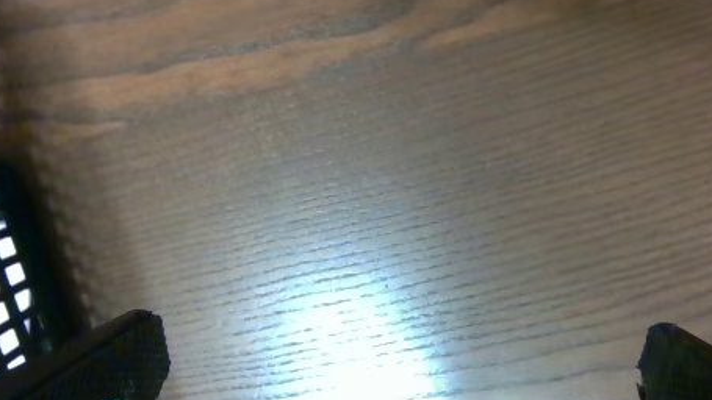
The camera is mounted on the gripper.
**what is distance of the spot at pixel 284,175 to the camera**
It's 23.5 cm away.

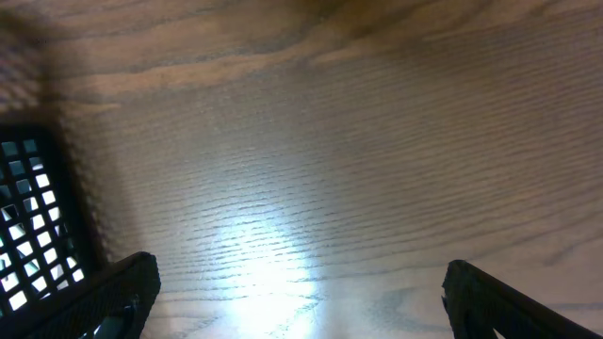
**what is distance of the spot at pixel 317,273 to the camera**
It's 24.0 cm away.

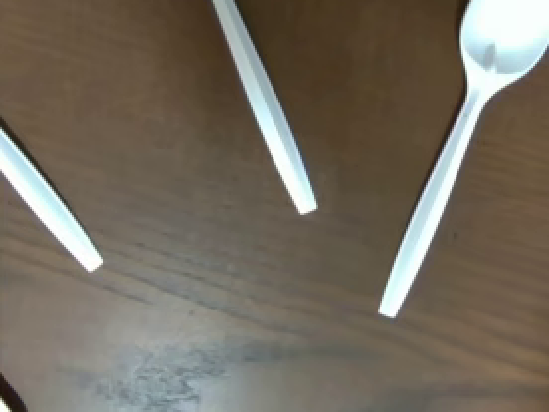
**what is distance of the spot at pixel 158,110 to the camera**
It's 27.1 cm away.

